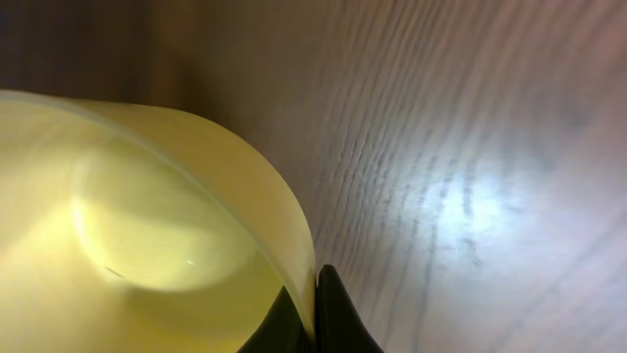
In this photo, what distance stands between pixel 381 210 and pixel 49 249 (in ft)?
0.477

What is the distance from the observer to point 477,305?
18.7 cm

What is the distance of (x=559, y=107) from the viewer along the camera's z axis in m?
0.145

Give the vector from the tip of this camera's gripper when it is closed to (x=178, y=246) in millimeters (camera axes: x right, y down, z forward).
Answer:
(-56, -4, 41)

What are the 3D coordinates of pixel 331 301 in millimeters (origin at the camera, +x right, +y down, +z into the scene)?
(5, 27, 69)

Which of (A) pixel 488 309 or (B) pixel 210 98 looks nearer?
(B) pixel 210 98

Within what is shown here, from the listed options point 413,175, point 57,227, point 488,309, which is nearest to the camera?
point 57,227

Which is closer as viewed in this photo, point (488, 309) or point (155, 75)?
point (155, 75)

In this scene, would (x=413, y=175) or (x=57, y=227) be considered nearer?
(x=57, y=227)

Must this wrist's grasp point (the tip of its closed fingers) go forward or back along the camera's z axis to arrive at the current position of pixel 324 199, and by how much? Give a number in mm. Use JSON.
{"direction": "forward", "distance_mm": 66}

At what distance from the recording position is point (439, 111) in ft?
0.475

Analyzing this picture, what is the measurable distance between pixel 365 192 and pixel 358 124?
0.035 metres

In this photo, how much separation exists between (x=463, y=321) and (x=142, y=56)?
0.733 ft

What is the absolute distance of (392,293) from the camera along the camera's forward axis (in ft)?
0.601

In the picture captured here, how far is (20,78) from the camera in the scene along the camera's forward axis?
137 millimetres

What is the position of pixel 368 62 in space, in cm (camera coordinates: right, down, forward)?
(2.5, -4.9, 13.7)

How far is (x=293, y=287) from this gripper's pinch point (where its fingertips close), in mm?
26

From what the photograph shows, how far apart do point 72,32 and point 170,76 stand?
4.2 centimetres

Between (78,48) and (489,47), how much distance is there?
0.174 m

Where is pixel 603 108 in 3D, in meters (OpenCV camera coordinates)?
(0.136, -0.031, 0.145)

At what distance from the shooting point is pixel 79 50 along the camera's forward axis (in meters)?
0.133

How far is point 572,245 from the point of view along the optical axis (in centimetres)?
17.3

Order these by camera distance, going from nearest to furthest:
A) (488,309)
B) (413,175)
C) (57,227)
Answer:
1. (57,227)
2. (413,175)
3. (488,309)

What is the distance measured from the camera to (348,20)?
0.428 ft

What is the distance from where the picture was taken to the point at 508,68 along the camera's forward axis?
138 millimetres

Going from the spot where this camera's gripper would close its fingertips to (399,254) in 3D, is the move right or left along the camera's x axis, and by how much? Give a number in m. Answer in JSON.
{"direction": "right", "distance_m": 0.049}
